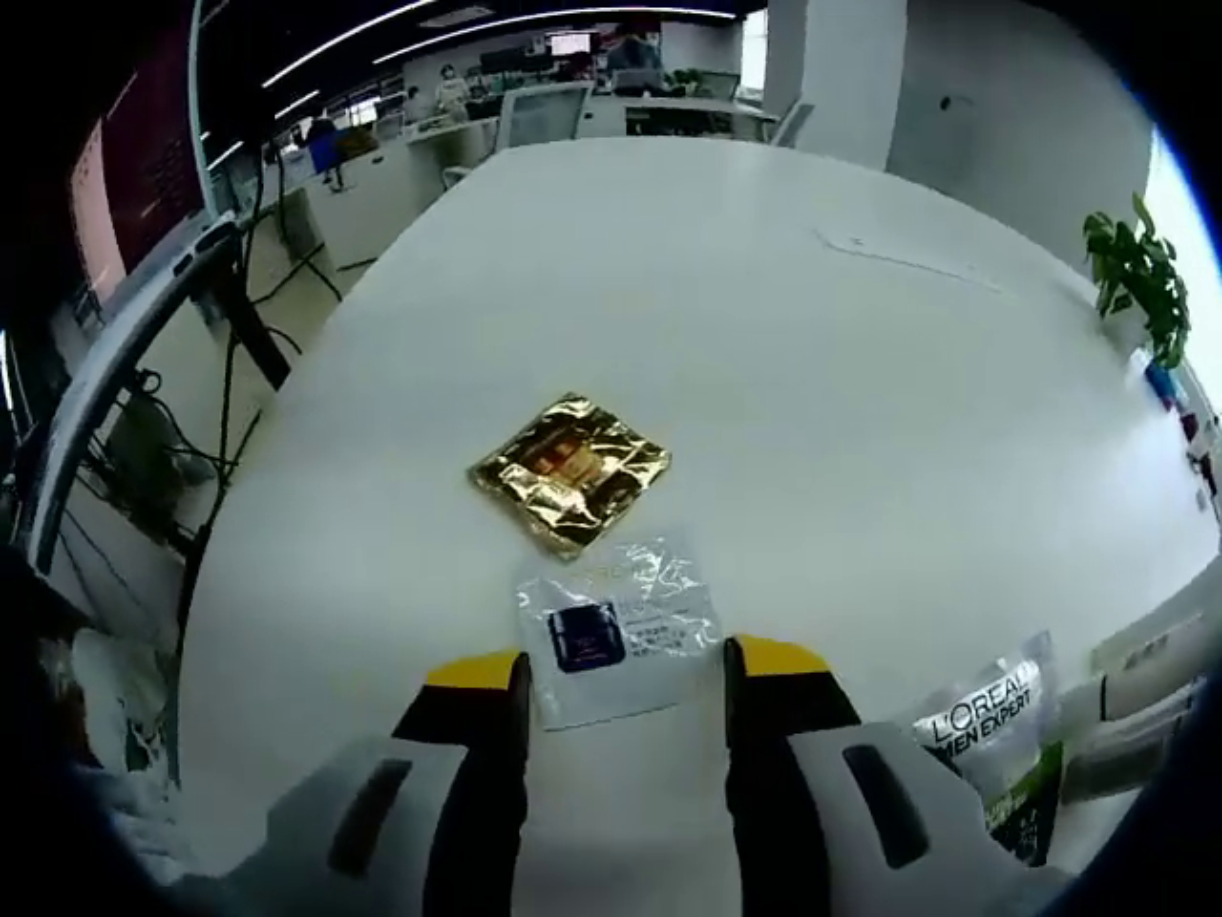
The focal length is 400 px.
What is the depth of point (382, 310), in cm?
26.5
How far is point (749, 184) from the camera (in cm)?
41.4
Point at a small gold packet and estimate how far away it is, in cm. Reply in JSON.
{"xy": [575, 469], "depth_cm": 16.5}
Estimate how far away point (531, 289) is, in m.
0.256
